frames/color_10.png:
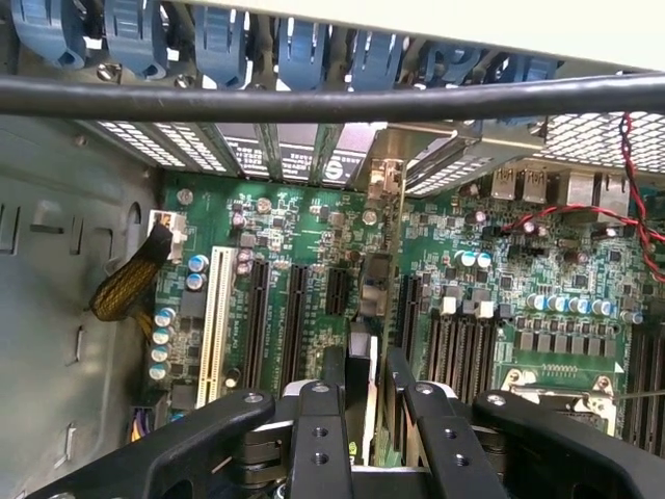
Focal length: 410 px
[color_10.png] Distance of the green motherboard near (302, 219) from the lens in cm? 22.5 cm
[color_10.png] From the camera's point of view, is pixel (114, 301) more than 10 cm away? yes
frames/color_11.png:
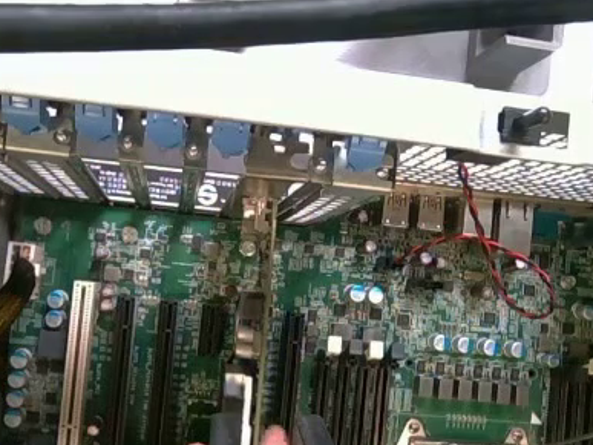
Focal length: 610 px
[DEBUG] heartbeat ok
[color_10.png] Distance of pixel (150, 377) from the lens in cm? 21.5 cm
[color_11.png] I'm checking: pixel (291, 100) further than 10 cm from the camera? yes
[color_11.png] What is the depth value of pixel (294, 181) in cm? 19.5 cm
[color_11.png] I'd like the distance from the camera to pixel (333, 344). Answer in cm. 28.5 cm
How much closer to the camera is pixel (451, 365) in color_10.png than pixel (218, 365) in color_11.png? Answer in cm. 6.3 cm
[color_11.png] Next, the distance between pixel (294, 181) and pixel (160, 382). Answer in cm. 14.0 cm
